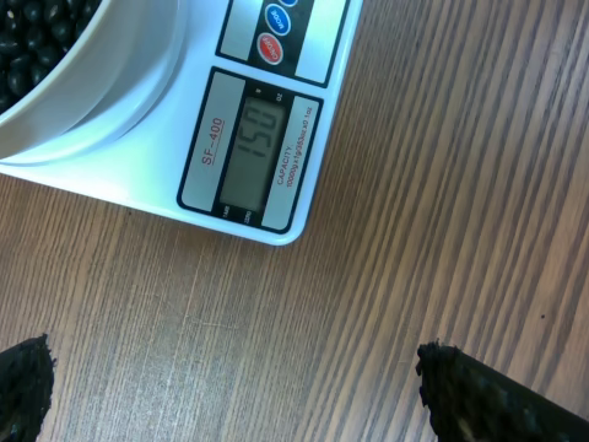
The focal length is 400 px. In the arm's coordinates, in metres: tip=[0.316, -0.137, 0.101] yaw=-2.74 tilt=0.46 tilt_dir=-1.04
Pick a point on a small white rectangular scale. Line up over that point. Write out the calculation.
Small white rectangular scale: pixel (214, 165)
Where the gripper would land: (258, 287)
Error right in the image ≈ -0.021 m
Error up in the image ≈ 0.060 m
Image right, in the arm's axes = (cos(yaw), sin(yaw)) = (cos(-2.74), sin(-2.74)) = (-0.920, -0.391)
Image up, in the arm's axes = (-sin(yaw), cos(yaw)) = (0.391, -0.920)
Move = error right * image right + error up * image up = -0.021 * (-0.920, -0.391) + 0.060 * (0.391, -0.920) = (0.043, -0.047) m
New position = tip + move = (0.316, -0.137) + (0.043, -0.047) = (0.359, -0.184) m
Distance to move = sqrt(0.043^2 + (-0.047)^2) = 0.064 m
Lined up to begin with (within 0.02 m)? 0.064 >= 0.02, so no
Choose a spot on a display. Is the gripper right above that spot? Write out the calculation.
Display: pixel (258, 140)
Where the gripper would land: (258, 287)
Error right in the image ≈ -0.001 m
Error up in the image ≈ 0.072 m
Image right, in the arm's axes = (cos(yaw), sin(yaw)) = (cos(-2.74), sin(-2.74)) = (-0.920, -0.391)
Image up, in the arm's axes = (-sin(yaw), cos(yaw)) = (0.391, -0.920)
Move = error right * image right + error up * image up = -0.001 * (-0.920, -0.391) + 0.072 * (0.391, -0.920) = (0.029, -0.066) m
New position = tip + move = (0.316, -0.137) + (0.029, -0.066) = (0.345, -0.203) m
Distance to move = sqrt(0.029^2 + (-0.066)^2) = 0.072 m
Lined up (within 0.02 m)? 0.072 >= 0.02, so no
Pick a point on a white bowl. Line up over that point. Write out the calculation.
White bowl: pixel (61, 100)
Where the gripper would land: (258, 287)
Error right in the image ≈ -0.054 m
Error up in the image ≈ 0.069 m
Image right, in the arm's axes = (cos(yaw), sin(yaw)) = (cos(-2.74), sin(-2.74)) = (-0.920, -0.391)
Image up, in the arm's axes = (-sin(yaw), cos(yaw)) = (0.391, -0.920)
Move = error right * image right + error up * image up = -0.054 * (-0.920, -0.391) + 0.069 * (0.391, -0.920) = (0.077, -0.042) m
New position = tip + move = (0.316, -0.137) + (0.077, -0.042) = (0.393, -0.179) m
Distance to move = sqrt(0.077^2 + (-0.042)^2) = 0.088 m
Lined up to begin with (within 0.02 m)? 0.088 >= 0.02, so no
